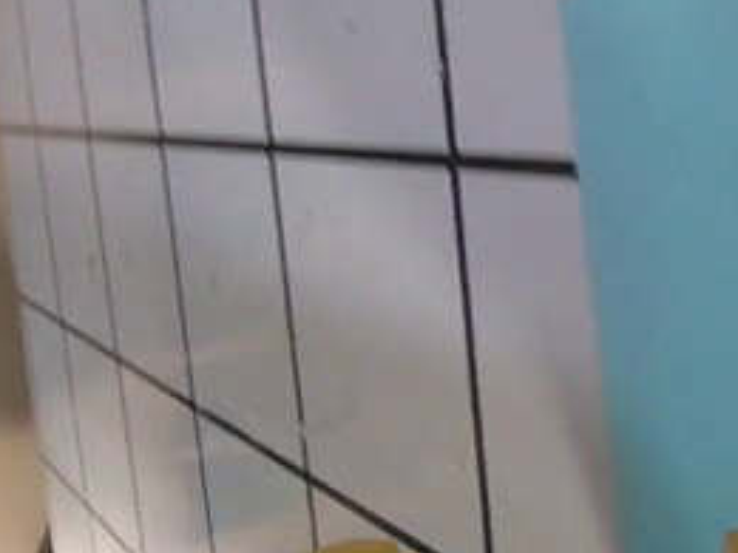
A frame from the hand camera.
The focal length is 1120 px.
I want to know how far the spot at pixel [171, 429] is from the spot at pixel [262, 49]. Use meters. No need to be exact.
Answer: Approx. 0.20 m.
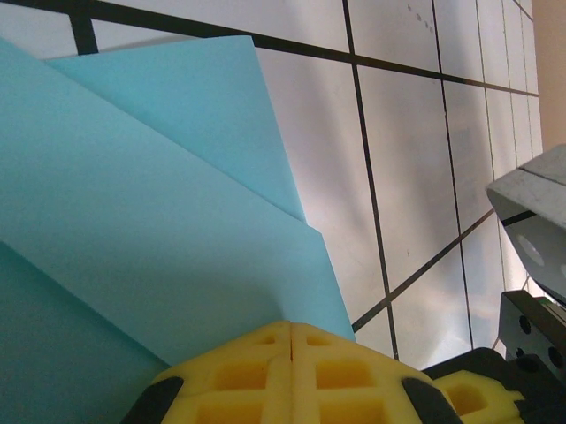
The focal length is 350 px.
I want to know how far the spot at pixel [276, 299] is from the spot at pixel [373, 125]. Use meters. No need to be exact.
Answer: Approx. 0.09 m.
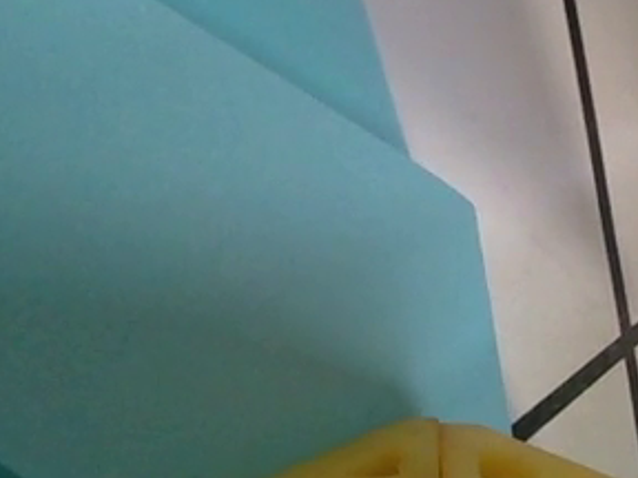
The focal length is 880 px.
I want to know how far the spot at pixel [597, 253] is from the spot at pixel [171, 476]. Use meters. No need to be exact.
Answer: Approx. 0.09 m.
